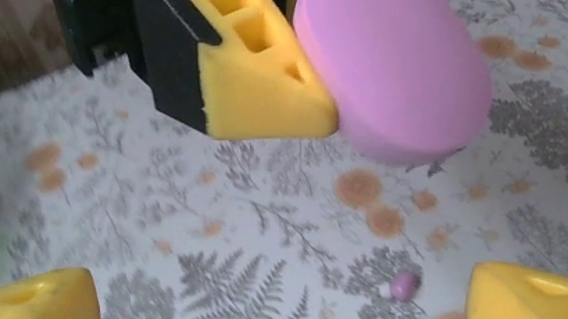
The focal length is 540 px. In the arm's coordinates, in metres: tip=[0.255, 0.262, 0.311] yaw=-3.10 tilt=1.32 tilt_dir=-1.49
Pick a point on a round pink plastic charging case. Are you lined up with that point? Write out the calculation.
Round pink plastic charging case: at (390, 50)
Where the gripper would land if lowered straight down: below the image
Gap right in the image ≈ 0.028 m
Gap up in the image ≈ 0.057 m
Image right, in the arm's axes = (cos(yaw), sin(yaw)) = (cos(-3.10), sin(-3.10)) = (-0.999, -0.042)
Image up, in the arm's axes = (-sin(yaw), cos(yaw)) = (0.042, -0.999)
Move = gap right × image right + gap up × image up = 0.028 × (-0.999, -0.042) + 0.057 × (0.042, -0.999) = (-0.026, -0.058) m
Goal = tip + move = (0.255, 0.262) + (-0.026, -0.058) = (0.229, 0.204) m
Distance to move = √((-0.026)² + (-0.058)²) = 0.064 m
Lined up (within 0.02 m)? 0.064 ≥ 0.02, so no
